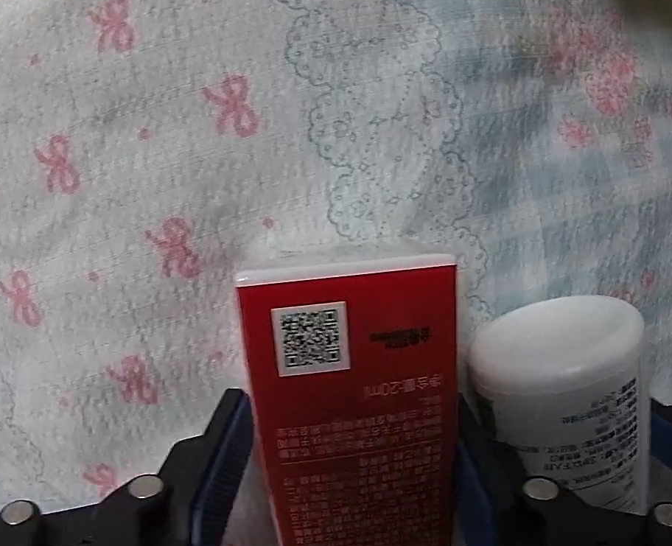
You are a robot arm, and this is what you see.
### Check if pixel (112, 505) is closer to camera than pixel (141, 359). Answer yes or no.
yes

### Let me know the depth of pixel (404, 87).
about 10.5 centimetres

### Next, the distance between pixel (141, 359) and pixel (404, 87).
about 9.6 centimetres

### Depth to pixel (443, 28), please.
about 10.3 centimetres

### How far back from the lens is pixel (603, 278)?
about 12.2 centimetres

### How far does pixel (187, 441) lie from the point of view of this shot?
about 9.2 centimetres

### Work out how far pixel (112, 505) is from pixel (603, 278).
about 14.1 centimetres

### What distance is pixel (74, 96) from the camera at?
about 9.3 centimetres

